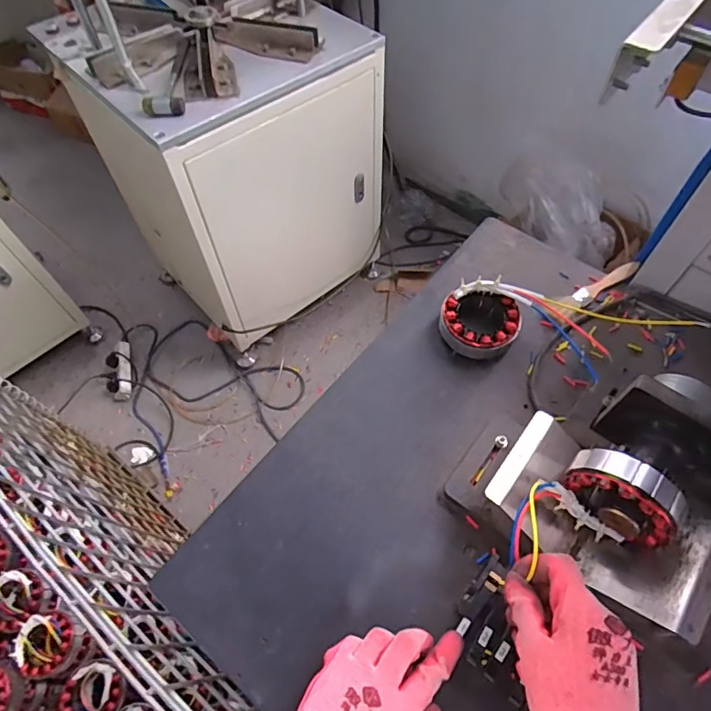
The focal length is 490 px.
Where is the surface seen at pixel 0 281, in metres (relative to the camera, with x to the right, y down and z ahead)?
(-0.867, -0.181, 1.194)

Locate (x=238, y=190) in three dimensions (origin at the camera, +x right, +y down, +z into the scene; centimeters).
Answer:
(-24.9, -34.8, 103.2)

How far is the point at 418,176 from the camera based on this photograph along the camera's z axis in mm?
1805

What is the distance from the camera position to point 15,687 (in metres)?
0.696

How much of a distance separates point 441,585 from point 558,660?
14.8 centimetres

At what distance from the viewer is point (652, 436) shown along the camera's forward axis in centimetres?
40.3

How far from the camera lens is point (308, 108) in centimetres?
102.1

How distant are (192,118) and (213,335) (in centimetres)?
70.9

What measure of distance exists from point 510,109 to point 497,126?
0.063 metres

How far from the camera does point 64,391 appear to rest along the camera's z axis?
1476 mm

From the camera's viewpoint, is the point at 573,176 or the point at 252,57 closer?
the point at 252,57

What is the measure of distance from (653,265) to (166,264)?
4.213ft

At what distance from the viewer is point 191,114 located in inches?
35.00

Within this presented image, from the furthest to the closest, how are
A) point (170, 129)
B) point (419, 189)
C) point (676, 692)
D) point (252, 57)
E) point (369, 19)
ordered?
1. point (419, 189)
2. point (369, 19)
3. point (252, 57)
4. point (170, 129)
5. point (676, 692)

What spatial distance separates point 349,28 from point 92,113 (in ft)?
1.985

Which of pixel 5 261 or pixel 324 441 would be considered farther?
pixel 5 261

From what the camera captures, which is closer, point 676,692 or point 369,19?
point 676,692

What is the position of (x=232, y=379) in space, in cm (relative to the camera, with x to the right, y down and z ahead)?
(-36.1, 7.0, 143.8)

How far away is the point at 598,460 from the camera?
392mm

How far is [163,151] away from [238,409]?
731mm

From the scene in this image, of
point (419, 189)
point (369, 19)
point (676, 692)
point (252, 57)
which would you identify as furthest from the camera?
point (419, 189)

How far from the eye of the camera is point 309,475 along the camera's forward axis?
1.615ft

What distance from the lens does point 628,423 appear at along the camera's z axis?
41.6 cm
